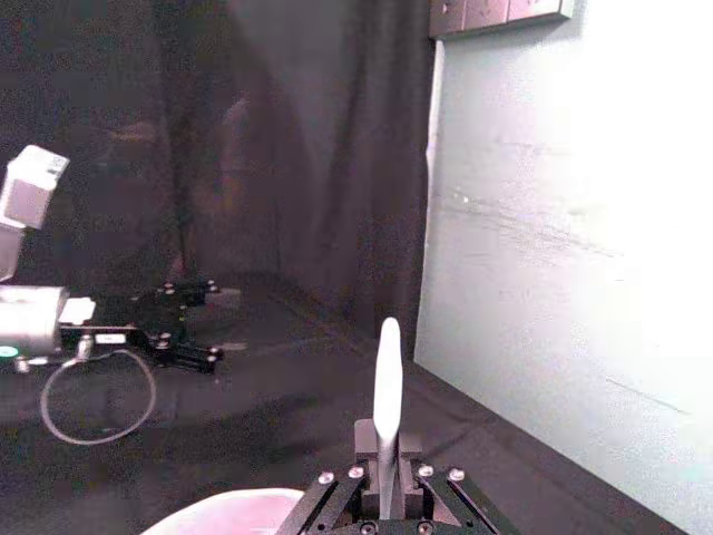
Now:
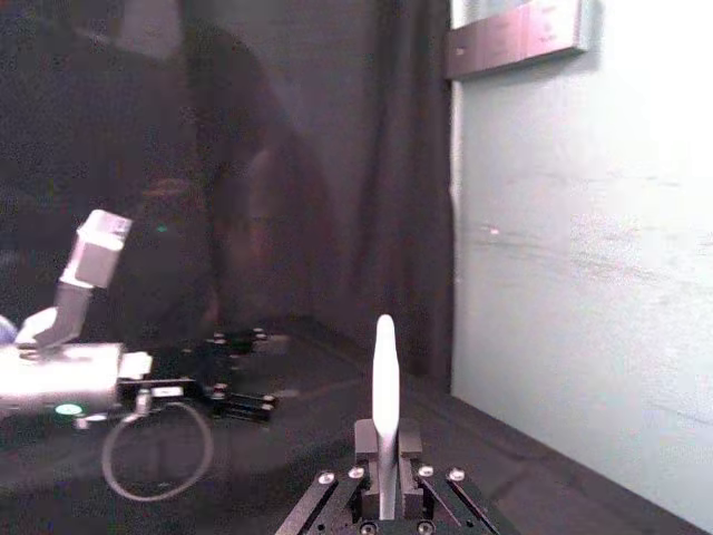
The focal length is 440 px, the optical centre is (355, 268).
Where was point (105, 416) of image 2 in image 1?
[45, 360]
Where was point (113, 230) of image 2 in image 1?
[48, 168]
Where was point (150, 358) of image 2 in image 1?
[94, 304]
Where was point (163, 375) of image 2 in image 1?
[107, 321]
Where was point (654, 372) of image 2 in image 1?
[603, 346]
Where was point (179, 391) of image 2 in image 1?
[123, 339]
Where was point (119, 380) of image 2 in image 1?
[59, 325]
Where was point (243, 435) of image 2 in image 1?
[194, 385]
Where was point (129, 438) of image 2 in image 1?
[75, 383]
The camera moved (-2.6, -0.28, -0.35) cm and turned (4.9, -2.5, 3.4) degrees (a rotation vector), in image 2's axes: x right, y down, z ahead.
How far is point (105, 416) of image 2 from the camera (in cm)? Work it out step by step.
Match in image 1: (45, 360)
Lens distortion: small
Corrected for the turn = (45, 360) rotated by (-4.9, 2.5, -3.4) degrees = (73, 415)
Parallax in x = 73 - 105 = -32 px
Pixels from centre = 73 - 355 = -282 px
Depth = (focal length * move right - pixels from centre * move ahead) / parallax = (440 * (-2.6) - (-282) * (-0.35)) / (-32) = (-1144 - 98.7) / (-32) = -1242.7 / (-32) = 38.8 cm
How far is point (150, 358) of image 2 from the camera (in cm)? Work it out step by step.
Match in image 1: (94, 304)
Lens distortion: small
Corrected for the turn = (94, 304) rotated by (-4.9, 2.5, -3.4) degrees = (120, 356)
Parallax in x = 120 - 150 = -30 px
Pixels from centre = 120 - 355 = -235 px
Depth = (focal length * move right - pixels from centre * move ahead) / parallax = (440 * (-2.6) - (-235) * (-0.35)) / (-30) = (-1144 - 82.25) / (-30) = -1226.25 / (-30) = 40.9 cm
